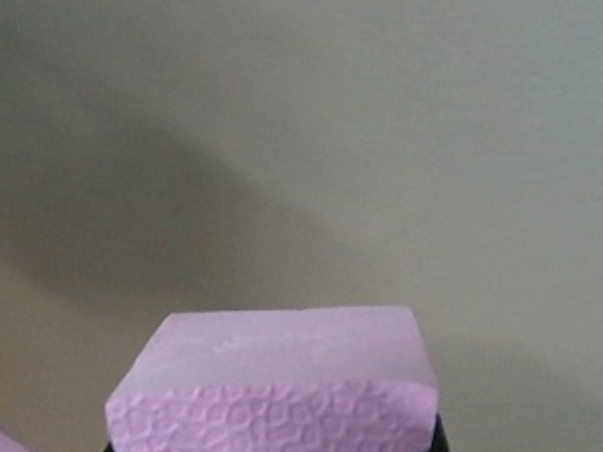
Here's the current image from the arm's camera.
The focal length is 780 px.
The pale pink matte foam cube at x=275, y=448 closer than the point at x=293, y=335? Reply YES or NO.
YES
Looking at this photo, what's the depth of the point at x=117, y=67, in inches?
12.1 in
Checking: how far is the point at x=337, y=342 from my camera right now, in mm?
150 mm
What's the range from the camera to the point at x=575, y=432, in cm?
31.3 cm
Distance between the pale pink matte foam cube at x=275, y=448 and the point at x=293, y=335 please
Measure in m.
0.027 m
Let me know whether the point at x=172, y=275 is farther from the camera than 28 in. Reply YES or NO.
NO
